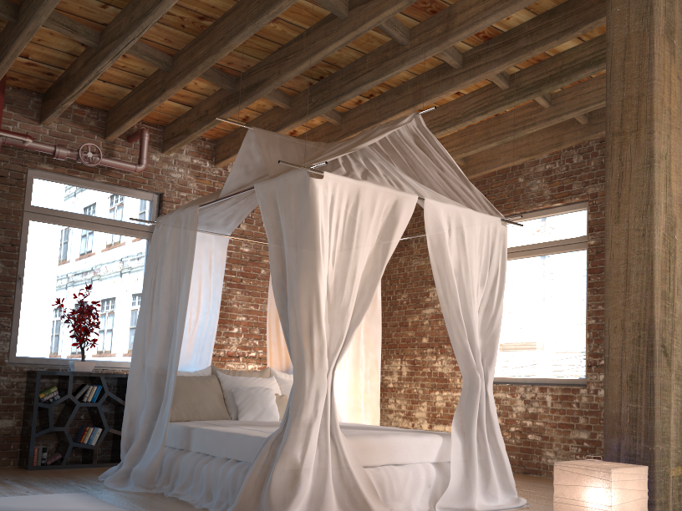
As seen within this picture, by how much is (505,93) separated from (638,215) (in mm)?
3019

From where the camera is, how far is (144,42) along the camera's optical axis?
604 centimetres

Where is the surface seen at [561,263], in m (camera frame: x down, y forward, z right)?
(0.08, 7.25, 2.20)

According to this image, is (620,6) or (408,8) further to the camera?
(408,8)

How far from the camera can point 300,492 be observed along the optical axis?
4.04 meters

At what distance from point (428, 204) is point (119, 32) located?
2591 millimetres

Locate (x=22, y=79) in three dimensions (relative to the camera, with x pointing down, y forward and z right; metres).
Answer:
(-1.54, 6.77, -2.79)

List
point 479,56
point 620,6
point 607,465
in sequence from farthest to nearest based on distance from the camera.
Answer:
point 479,56 → point 620,6 → point 607,465

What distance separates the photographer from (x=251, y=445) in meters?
4.60

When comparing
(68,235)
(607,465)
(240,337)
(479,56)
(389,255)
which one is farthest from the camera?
(240,337)

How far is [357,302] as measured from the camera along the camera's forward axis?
4.64 m

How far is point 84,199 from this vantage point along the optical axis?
23.9 ft

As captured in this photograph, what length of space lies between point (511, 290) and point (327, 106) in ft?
9.25

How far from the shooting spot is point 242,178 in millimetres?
5723

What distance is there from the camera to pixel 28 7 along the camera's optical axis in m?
5.32

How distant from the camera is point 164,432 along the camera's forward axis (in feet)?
17.5

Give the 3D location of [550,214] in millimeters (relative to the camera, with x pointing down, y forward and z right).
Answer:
(-421, 7424, 2128)

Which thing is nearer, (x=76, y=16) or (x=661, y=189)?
(x=661, y=189)

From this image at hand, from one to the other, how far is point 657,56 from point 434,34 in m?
2.06

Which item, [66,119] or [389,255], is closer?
[389,255]

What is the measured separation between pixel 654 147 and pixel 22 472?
5.45 m

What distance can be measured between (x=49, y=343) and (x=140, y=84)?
2498 mm

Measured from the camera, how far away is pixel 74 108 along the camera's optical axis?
7.23 meters
